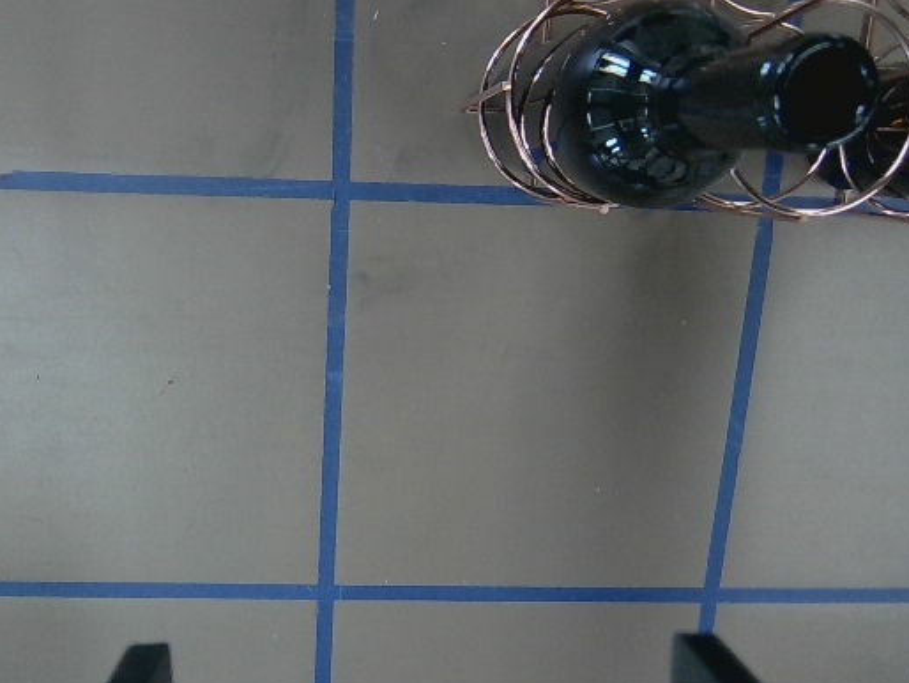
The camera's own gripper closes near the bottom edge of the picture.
- What move in the plane perpendicular to the gripper's axis makes the tool tip face the wine bottle @ (x=656, y=96) head-on (centimeters)? Roughly is fine. Digits only. Count right and down as positive.
= (+8, -13)
- Robot self-check: advance 5 centimeters in gripper direction; still short of the wine bottle @ (x=656, y=96)?
= yes
